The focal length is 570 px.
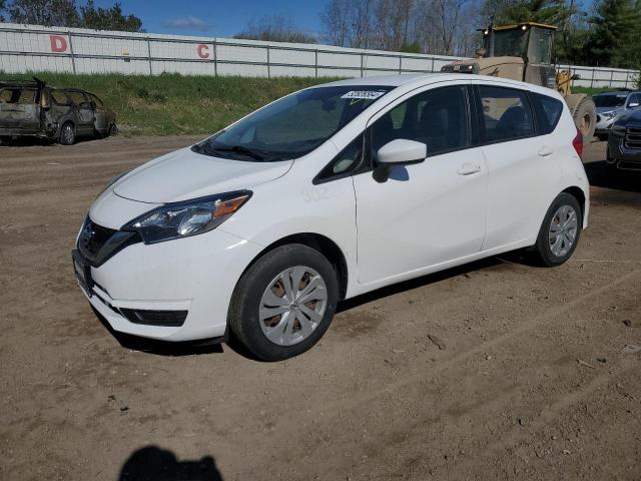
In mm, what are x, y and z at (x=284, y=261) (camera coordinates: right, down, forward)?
(-212, 122, 3395)

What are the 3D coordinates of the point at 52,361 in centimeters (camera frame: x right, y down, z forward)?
(-169, 76, 359)

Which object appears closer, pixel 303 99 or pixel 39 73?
pixel 303 99

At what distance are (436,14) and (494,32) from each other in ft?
180

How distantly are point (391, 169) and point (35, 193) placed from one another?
22.5 ft

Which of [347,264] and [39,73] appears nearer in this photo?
[347,264]

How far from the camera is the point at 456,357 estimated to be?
369cm

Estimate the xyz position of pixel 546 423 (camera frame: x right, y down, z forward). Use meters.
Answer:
(1.18, 0.96, 2.98)

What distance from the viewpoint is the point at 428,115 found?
421cm

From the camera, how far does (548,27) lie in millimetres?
14930

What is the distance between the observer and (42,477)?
2.58 metres

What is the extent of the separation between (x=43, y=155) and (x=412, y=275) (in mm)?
12034

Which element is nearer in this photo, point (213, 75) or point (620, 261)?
point (620, 261)

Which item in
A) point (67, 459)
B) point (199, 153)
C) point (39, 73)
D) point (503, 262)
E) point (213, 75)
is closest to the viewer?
point (67, 459)

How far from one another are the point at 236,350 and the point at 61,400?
108cm

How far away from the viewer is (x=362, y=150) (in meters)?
3.77

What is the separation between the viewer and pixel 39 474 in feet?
8.52

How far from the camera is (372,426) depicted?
2959mm

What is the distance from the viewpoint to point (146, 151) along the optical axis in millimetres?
14883

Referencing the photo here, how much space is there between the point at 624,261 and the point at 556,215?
3.68 feet

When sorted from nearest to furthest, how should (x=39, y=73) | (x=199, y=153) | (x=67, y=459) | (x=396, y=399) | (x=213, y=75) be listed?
1. (x=67, y=459)
2. (x=396, y=399)
3. (x=199, y=153)
4. (x=39, y=73)
5. (x=213, y=75)

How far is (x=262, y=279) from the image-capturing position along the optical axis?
3.32 meters

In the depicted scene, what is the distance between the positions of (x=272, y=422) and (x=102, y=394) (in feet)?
3.34
